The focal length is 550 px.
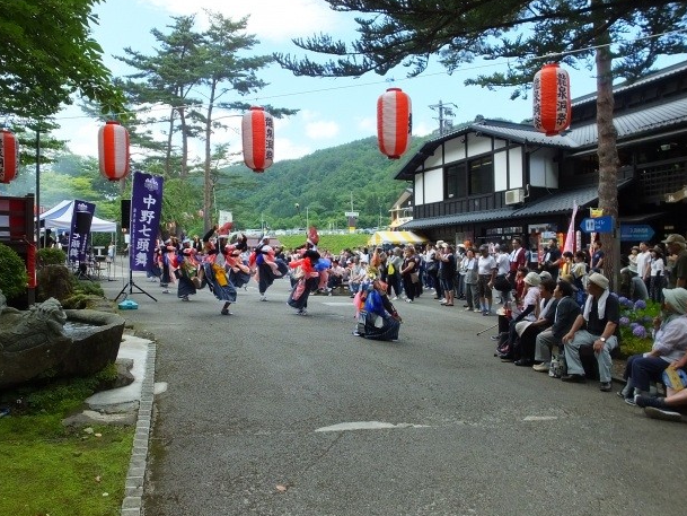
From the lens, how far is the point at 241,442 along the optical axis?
5.02 m

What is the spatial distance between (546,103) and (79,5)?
27.4 feet

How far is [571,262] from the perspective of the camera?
12.6 m

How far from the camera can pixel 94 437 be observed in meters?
4.88

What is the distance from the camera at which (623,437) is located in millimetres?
5361

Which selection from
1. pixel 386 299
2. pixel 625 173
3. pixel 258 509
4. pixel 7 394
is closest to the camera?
pixel 258 509

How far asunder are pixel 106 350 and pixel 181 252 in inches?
405

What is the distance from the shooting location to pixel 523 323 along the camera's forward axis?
863cm

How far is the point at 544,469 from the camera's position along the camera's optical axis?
452cm

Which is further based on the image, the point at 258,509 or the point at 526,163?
the point at 526,163

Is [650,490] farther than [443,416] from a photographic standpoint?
No

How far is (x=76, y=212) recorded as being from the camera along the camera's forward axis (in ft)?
64.1

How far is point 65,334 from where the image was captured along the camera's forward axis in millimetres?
5678

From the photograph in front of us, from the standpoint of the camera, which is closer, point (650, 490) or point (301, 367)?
point (650, 490)

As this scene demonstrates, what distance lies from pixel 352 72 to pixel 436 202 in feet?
72.1

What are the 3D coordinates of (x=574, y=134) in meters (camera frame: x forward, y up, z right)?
(24.36, 5.38, 10.12)

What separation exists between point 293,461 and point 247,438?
0.69m

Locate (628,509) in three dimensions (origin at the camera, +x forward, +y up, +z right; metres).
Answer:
(3.84, -1.74, 1.97)

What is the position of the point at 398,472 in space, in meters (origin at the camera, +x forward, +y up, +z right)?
(4.40, -1.70, 0.44)

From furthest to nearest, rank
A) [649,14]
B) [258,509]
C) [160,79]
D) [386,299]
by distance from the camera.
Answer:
[160,79] → [386,299] → [649,14] → [258,509]

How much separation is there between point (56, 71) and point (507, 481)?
8.22 m

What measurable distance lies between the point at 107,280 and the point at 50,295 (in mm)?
14281

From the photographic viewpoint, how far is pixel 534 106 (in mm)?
11391
